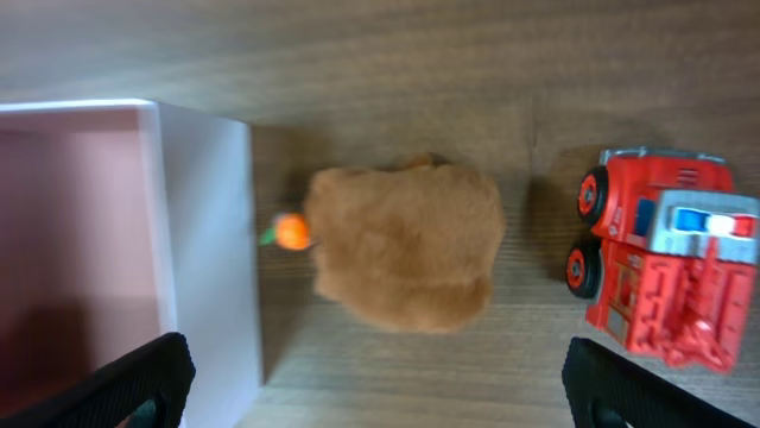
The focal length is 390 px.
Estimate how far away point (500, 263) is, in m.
0.242
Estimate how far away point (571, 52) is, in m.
0.223
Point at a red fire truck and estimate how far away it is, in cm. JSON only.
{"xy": [663, 274], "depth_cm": 16.6}
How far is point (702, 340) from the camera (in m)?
0.164
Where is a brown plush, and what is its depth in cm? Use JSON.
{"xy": [407, 225], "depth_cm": 19.0}
